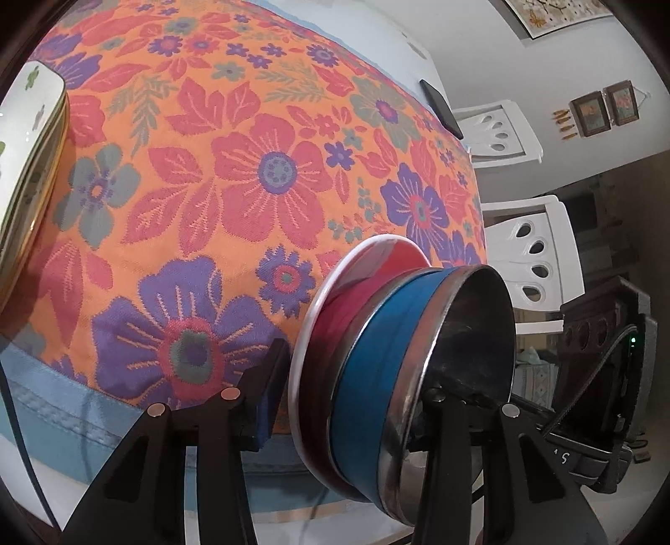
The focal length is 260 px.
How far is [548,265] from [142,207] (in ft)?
2.387

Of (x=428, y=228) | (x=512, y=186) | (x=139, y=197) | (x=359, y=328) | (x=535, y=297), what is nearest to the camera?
(x=359, y=328)

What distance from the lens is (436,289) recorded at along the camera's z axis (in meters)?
0.083

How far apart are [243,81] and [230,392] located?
23.5 centimetres

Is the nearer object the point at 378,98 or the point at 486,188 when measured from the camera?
the point at 378,98

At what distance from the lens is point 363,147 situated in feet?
0.757

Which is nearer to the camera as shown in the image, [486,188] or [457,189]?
[457,189]

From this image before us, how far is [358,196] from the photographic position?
211 mm

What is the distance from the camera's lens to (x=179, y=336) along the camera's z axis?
0.117 m

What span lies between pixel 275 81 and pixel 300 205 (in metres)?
0.140

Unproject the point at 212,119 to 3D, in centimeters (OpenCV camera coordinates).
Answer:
(-8.8, -11.8, 14.7)

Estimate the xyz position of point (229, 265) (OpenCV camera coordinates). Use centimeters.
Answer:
(-6.0, -0.8, 14.1)

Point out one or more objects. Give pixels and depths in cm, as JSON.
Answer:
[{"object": "floral tablecloth", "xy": [251, 168], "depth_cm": 16.0}, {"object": "blue bowl", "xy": [369, 365], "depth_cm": 7.9}]

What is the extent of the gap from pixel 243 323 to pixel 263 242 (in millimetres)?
52

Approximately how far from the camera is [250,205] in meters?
0.155

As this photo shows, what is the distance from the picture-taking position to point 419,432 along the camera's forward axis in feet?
0.226

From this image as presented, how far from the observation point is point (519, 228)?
0.543 metres

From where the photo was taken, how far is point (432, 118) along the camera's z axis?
36.9cm
